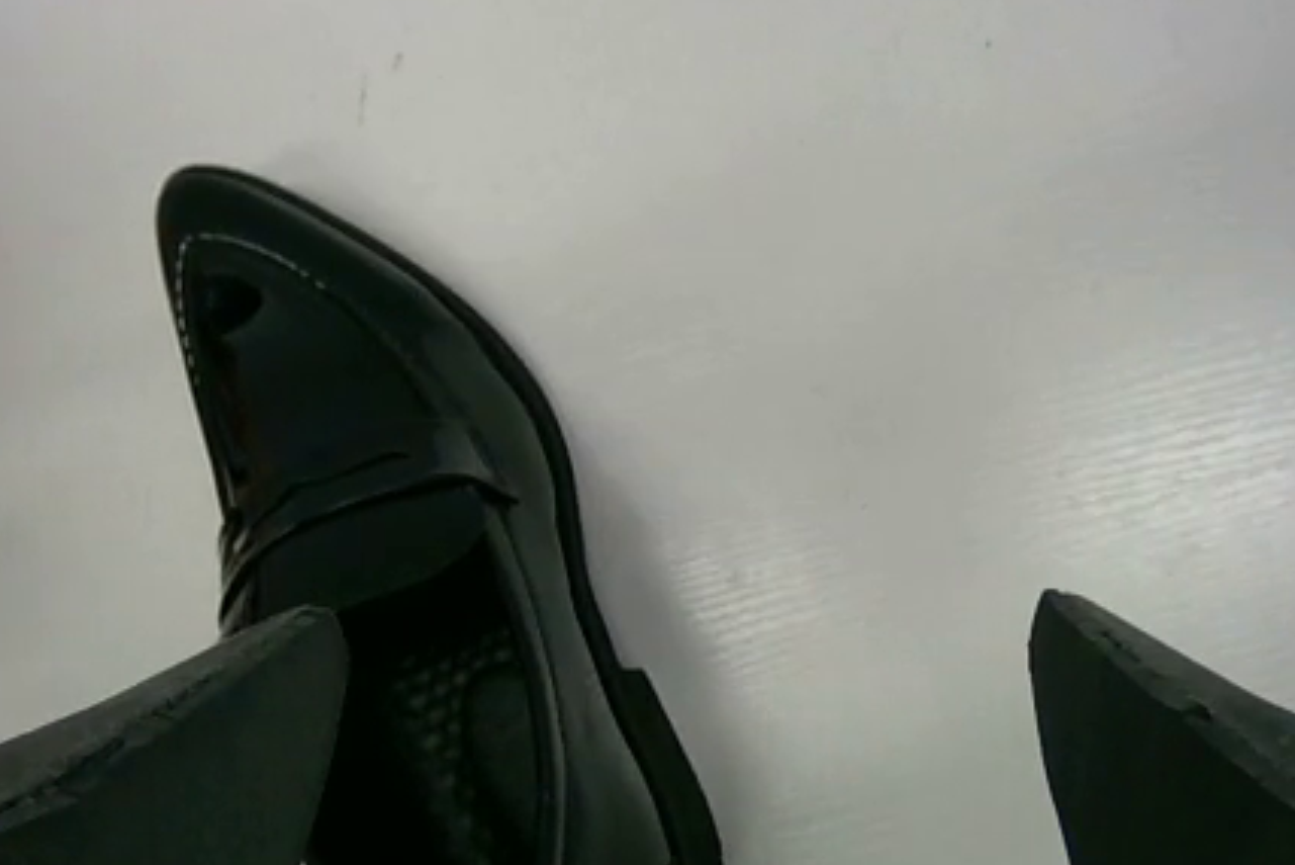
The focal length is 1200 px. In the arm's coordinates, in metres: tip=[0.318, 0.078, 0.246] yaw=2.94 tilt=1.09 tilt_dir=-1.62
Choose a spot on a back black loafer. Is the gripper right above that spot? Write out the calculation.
Back black loafer: pixel (514, 854)
Spot straight below the gripper: (920, 672)
Error right in the picture ≈ -0.106 m
Error up in the picture ≈ -0.048 m
Picture right, in the arm's axes = (cos(yaw), sin(yaw)) = (cos(2.94), sin(2.94)) = (-0.980, 0.200)
Picture up, in the arm's axes = (-sin(yaw), cos(yaw)) = (-0.200, -0.980)
Move = error right × picture right + error up × picture up = -0.106 × (-0.980, 0.200) + (-0.048) × (-0.200, -0.980) = (0.113, 0.026) m
Target = tip + move = (0.318, 0.078) + (0.113, 0.026) = (0.431, 0.104) m
Length of the move = √(0.113² + 0.026²) = 0.116 m
Lined up (within 0.02 m)? 0.116 ≥ 0.02, so no
